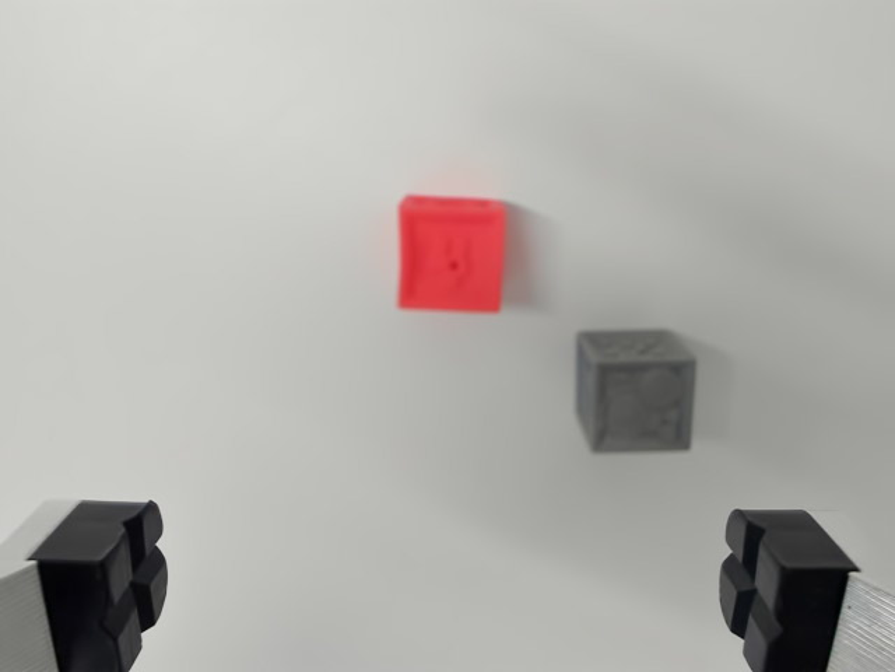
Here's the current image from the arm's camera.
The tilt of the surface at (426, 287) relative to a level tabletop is 11 deg.
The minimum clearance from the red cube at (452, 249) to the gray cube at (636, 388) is 5.6 centimeters.
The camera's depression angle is 74 deg.
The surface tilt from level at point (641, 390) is 5 deg.
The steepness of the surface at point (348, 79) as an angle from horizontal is 0 deg.
